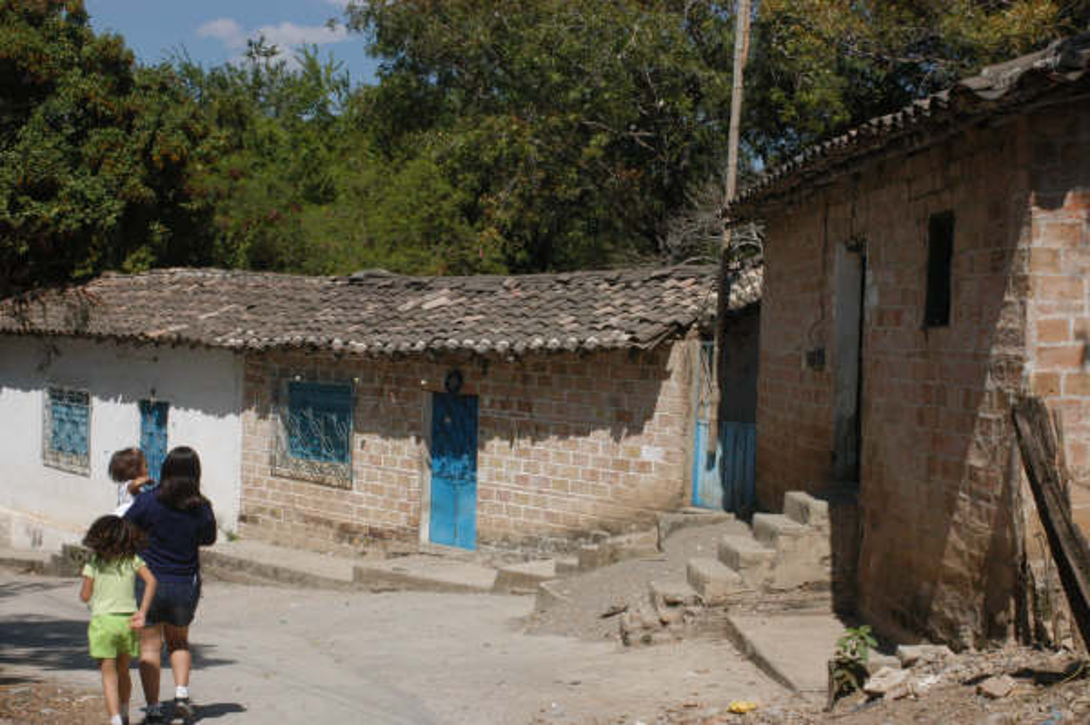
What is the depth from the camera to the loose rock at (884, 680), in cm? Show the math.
Edge pixels: (864, 682), (909, 681)
Actual size across the line of sight ≈ 23.3 cm
Size in pixels = √((909 - 864)² + (682 - 681)²) = 45 px
Focal length ≈ 1030 px
Distance = focal length · actual size / size in pixels = 1030 · 23.3 / 45 = 533.3 cm
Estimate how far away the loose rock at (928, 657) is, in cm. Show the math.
Edge pixels: (895, 656), (954, 653)
Actual size across the line of sight ≈ 32.5 cm
Size in pixels = √((954 - 895)² + (656 - 653)²) = 59 px
Distance = focal length · actual size / size in pixels = 1030 · 32.5 / 59 = 567.4 cm
